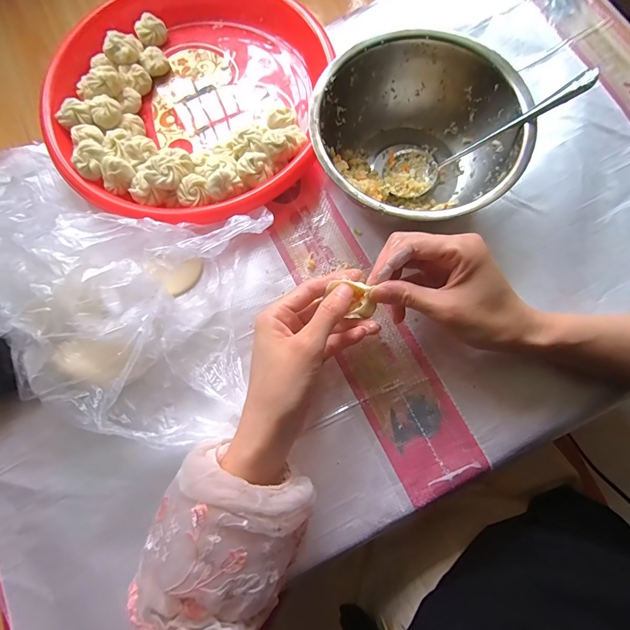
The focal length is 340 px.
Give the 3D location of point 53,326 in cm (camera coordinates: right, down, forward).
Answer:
(-18.2, 0.8, 24.7)

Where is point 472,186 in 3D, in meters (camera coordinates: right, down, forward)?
(0.157, -0.127, 0.336)

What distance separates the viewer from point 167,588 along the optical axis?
211 millimetres

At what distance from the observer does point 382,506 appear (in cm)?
28.3

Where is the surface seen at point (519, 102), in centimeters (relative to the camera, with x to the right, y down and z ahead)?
(17.6, -18.2, 29.0)

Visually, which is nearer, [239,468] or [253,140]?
[239,468]

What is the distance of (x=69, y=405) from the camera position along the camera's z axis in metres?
0.256

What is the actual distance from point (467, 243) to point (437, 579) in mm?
339

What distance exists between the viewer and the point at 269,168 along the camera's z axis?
1.097 feet

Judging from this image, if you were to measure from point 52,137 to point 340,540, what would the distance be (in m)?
0.465

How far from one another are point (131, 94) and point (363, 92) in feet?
0.817

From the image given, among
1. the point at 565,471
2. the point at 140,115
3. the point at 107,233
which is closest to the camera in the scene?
the point at 107,233

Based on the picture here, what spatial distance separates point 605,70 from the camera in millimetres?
365

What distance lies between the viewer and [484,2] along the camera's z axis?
0.409 metres

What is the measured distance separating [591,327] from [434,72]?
276mm

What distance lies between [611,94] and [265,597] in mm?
569

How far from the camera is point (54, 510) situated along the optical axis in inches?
11.61

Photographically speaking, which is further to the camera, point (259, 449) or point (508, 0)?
point (508, 0)

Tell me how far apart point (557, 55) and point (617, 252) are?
240mm

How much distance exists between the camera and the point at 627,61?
37.6 cm

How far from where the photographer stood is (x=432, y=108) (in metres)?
0.357

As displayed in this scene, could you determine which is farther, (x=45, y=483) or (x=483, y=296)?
(x=45, y=483)

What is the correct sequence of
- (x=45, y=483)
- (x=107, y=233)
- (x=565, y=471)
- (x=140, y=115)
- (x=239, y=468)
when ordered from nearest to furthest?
1. (x=239, y=468)
2. (x=107, y=233)
3. (x=45, y=483)
4. (x=140, y=115)
5. (x=565, y=471)
